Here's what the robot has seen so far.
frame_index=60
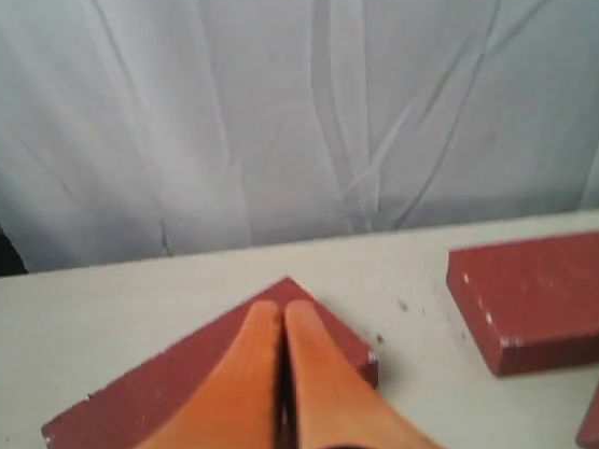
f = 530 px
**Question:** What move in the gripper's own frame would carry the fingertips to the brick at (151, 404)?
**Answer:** 0.098 metres left, then 0.216 metres down, then 0.227 metres forward

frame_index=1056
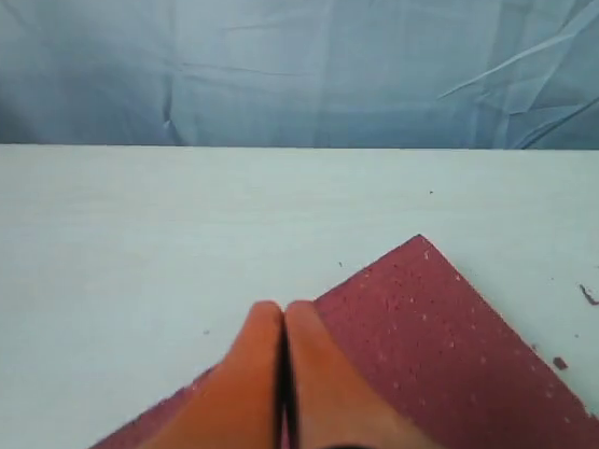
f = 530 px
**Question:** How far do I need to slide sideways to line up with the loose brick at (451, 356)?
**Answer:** 0.073 metres right

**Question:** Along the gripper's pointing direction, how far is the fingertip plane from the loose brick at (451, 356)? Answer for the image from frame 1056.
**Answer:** Around 0.092 metres

